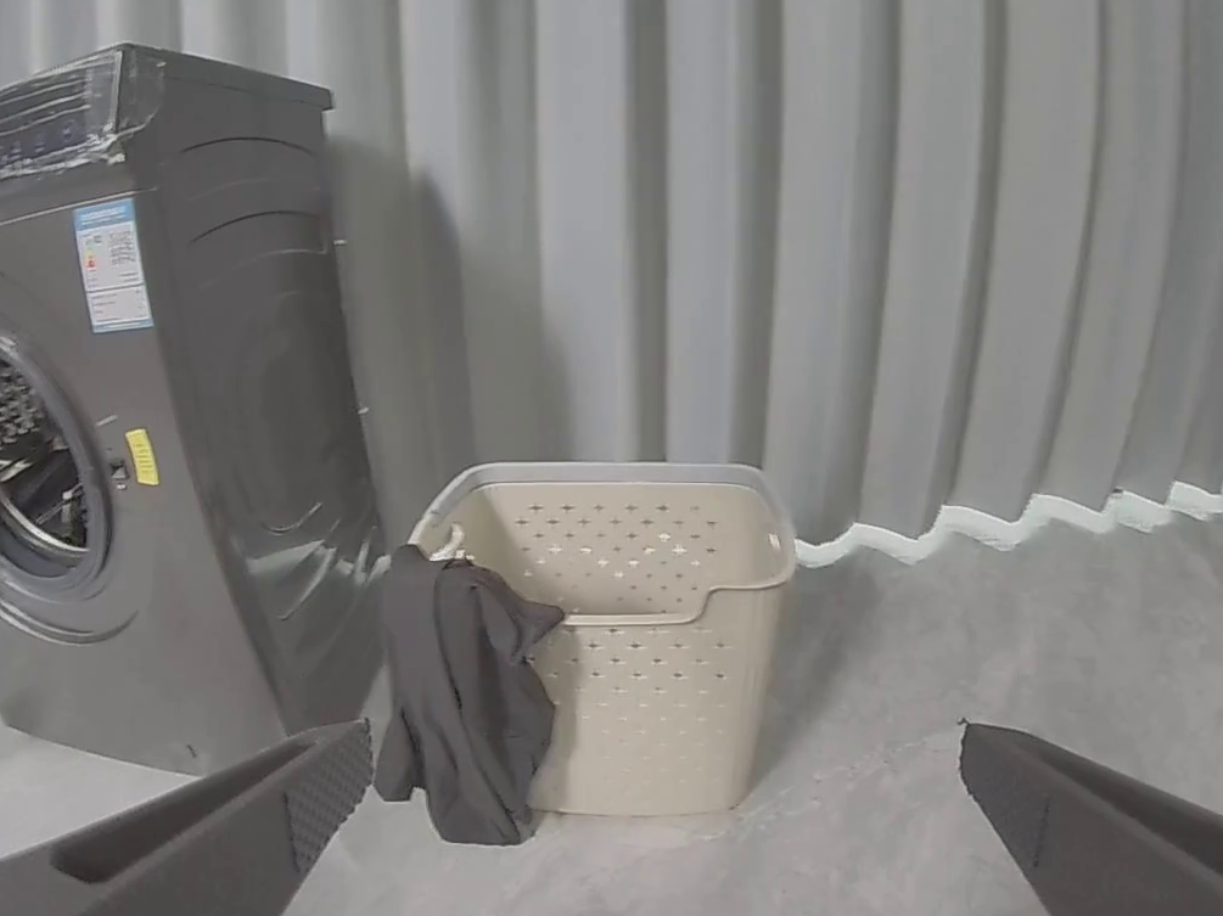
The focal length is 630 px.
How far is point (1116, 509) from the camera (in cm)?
126.4
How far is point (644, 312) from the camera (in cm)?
104.8
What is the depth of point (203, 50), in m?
0.812
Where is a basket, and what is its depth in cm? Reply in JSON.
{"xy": [651, 624], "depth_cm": 57.2}
